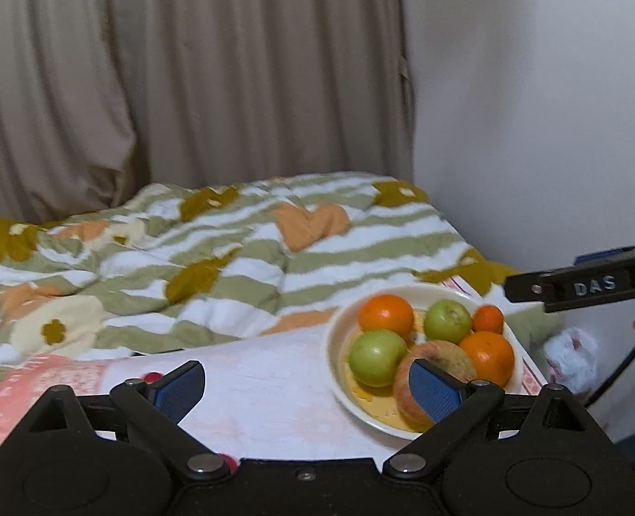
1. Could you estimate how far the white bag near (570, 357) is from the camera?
60.2 cm
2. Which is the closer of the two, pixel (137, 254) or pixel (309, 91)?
Pixel (137, 254)
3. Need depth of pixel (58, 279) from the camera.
76.7 cm
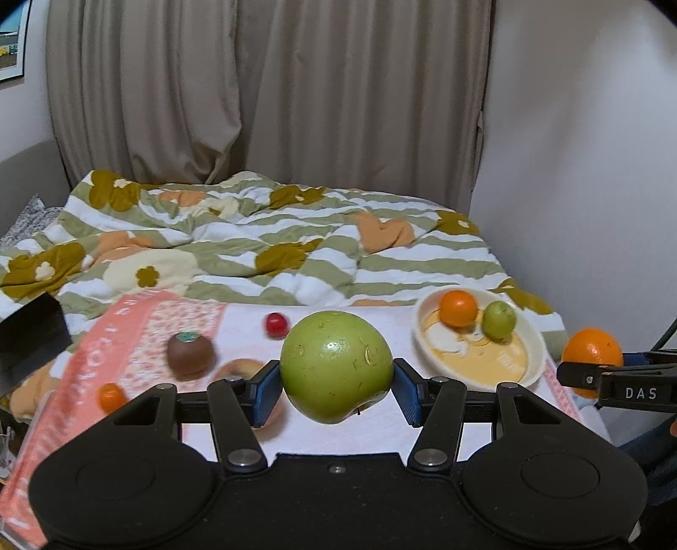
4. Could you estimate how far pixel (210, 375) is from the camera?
33.6 cm
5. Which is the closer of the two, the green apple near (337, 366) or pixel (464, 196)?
The green apple near (337, 366)
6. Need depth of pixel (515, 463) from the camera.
5.3 cm
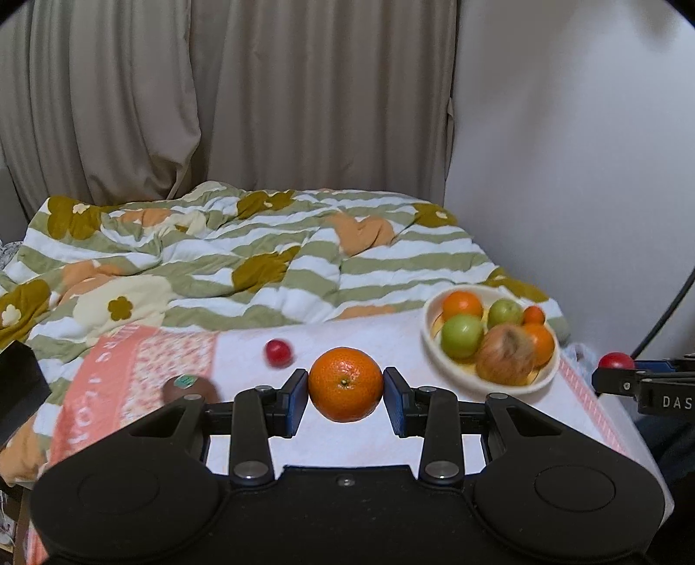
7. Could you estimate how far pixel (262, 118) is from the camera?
118.8 cm
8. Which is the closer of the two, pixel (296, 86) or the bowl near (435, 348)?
The bowl near (435, 348)
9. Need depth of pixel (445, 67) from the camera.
109.1 cm
